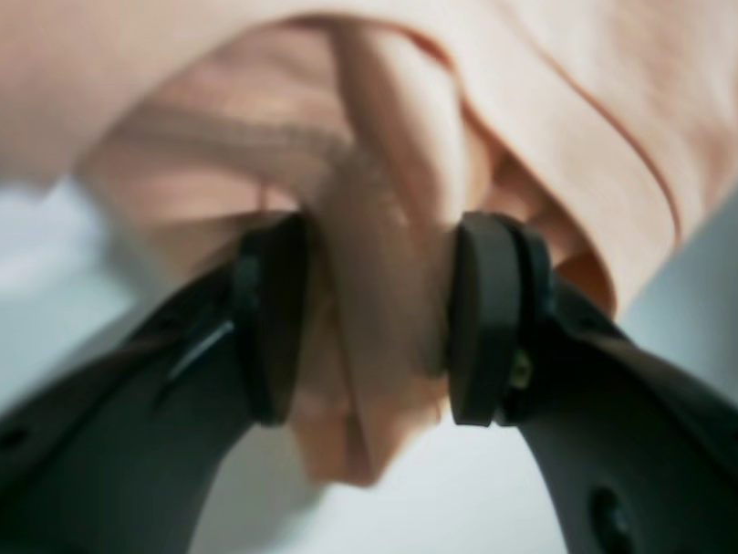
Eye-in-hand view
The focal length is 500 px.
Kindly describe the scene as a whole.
A folded and creased peach-coloured cloth fills much of the upper part of the view, with part of it gathered between two black gripper fingers. The background is a plain, pale grey or bluish surface, and the image is somewhat blurred.
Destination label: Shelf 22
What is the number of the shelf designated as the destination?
The designated destination is shelf 22.
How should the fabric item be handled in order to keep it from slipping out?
Grip a gathered fold firmly.
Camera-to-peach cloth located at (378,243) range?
10.5 cm
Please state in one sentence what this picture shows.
A black two-fingered gripper is holding a bunched, peach-coloured cloth above a pale surface.
